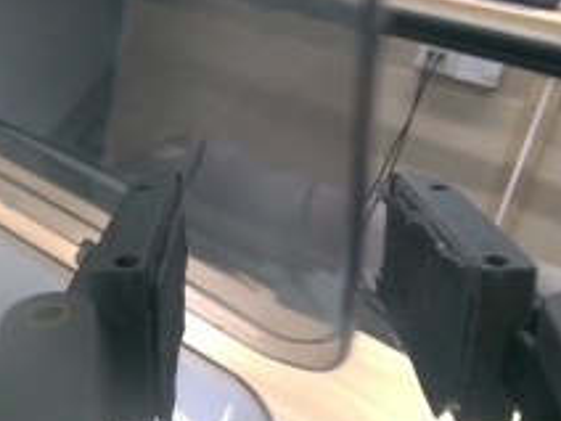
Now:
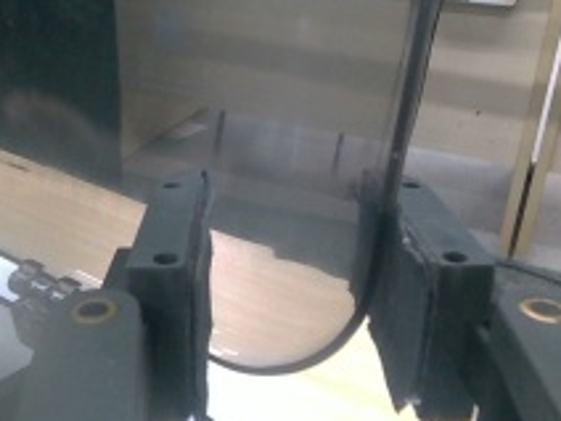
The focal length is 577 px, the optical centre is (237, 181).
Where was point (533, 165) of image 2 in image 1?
hidden
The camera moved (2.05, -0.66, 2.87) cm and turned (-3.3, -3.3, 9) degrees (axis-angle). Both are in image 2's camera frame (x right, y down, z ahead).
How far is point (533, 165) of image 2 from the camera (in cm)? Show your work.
In image 1: hidden, so can't triangulate
Depth by eye ≈ 124.2 cm
